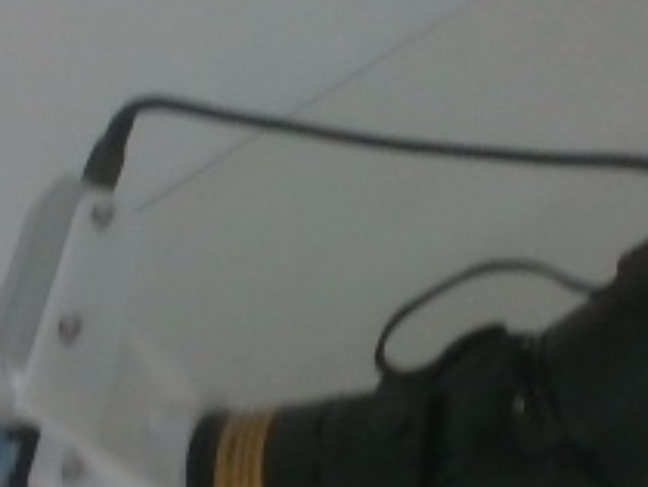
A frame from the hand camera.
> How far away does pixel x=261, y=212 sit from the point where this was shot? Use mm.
~748 mm.
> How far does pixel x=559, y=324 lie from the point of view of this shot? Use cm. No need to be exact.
~37 cm.
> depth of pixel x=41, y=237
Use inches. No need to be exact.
~16 in.
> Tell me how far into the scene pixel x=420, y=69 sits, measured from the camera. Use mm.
~819 mm.
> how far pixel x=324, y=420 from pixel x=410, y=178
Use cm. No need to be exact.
~36 cm.
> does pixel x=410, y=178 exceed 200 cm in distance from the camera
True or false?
False.
